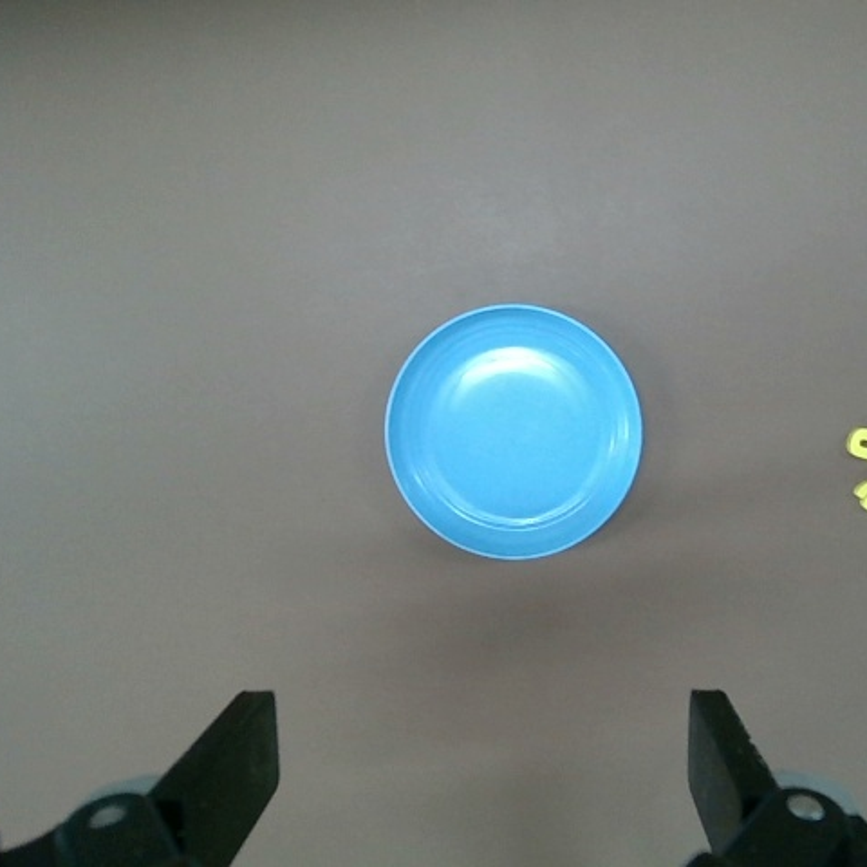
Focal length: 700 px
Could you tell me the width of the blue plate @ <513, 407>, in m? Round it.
0.20 m
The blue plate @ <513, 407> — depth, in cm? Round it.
56 cm
